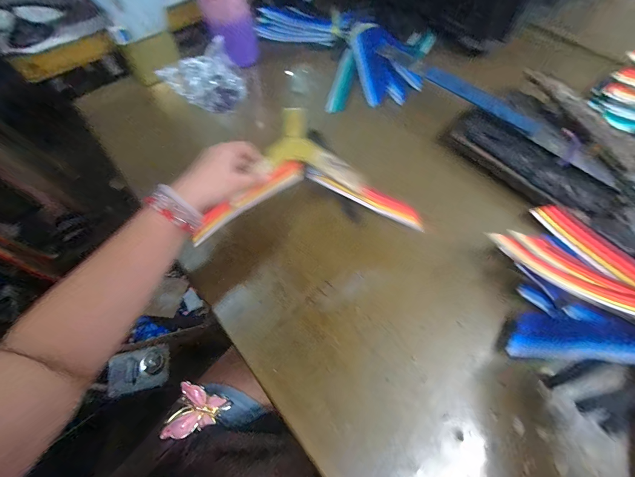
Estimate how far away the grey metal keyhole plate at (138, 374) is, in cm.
79.4
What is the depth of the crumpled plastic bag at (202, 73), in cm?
53.8
